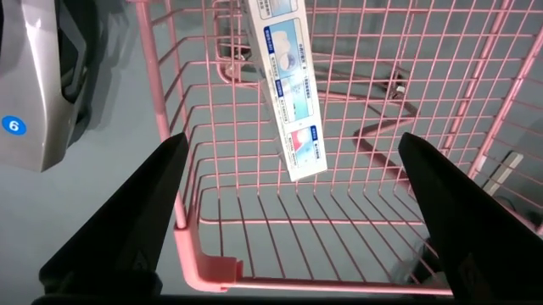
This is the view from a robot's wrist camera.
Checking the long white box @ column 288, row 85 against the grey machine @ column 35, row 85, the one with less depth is the long white box.
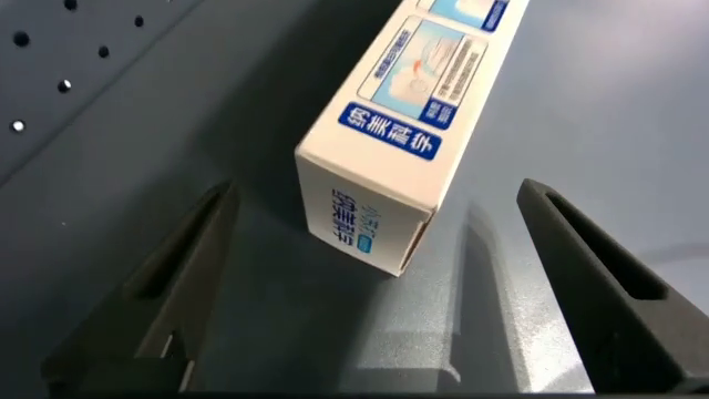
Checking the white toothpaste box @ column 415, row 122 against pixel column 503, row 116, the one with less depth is the white toothpaste box @ column 415, row 122.
